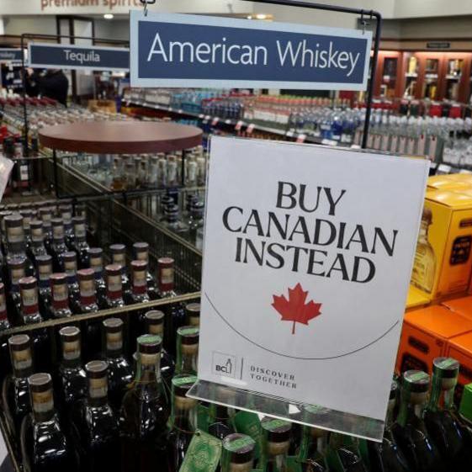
sensor-to-pixel 171,45 distance:
107.1 cm.
pixel 172,59 camera distance:
108.0 cm.
depth of the liquor bottle @ 98,421:
111.3 cm.
